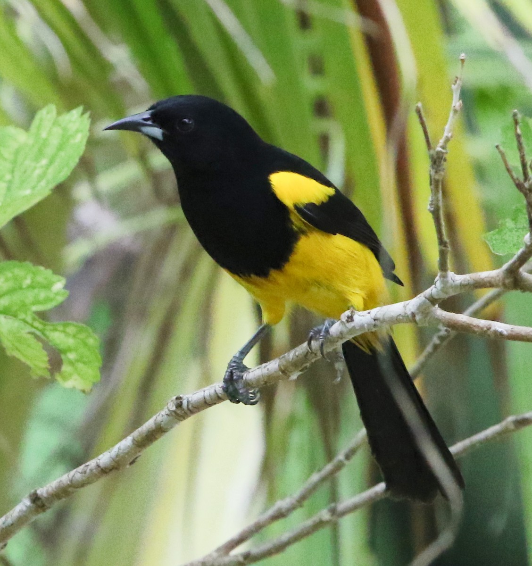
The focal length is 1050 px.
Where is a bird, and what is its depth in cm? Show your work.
Location: (294, 264)
Endpoints: (178, 97), (461, 487)
Size in pixels = √((461 - 178)² + (487 - 97)²) = 482 px
True size ≈ 18.3 cm
Depth = focal length · true size / size in pixels = 1050 · 18.3 / 482 = 39.9 cm
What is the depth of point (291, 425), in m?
0.495
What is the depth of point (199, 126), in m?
0.400
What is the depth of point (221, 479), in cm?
51.4
